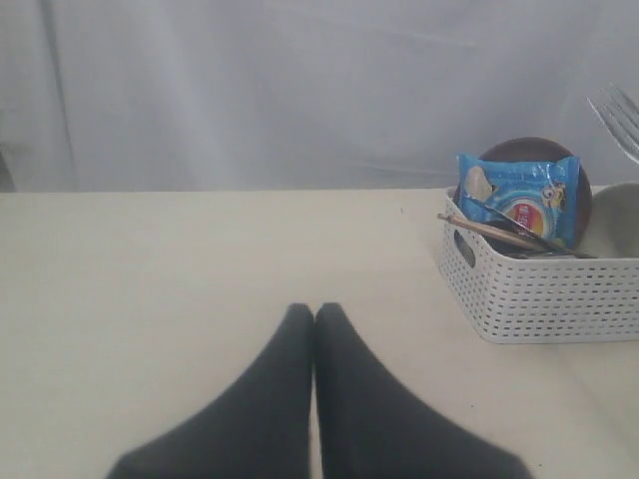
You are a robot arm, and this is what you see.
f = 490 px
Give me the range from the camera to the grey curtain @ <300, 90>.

approx. 81.2 cm

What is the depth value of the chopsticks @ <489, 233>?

approx. 43.4 cm

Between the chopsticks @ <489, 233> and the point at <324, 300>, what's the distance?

approx. 16.3 cm

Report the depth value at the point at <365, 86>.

approx. 82.1 cm

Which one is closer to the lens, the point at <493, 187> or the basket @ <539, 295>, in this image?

the basket @ <539, 295>

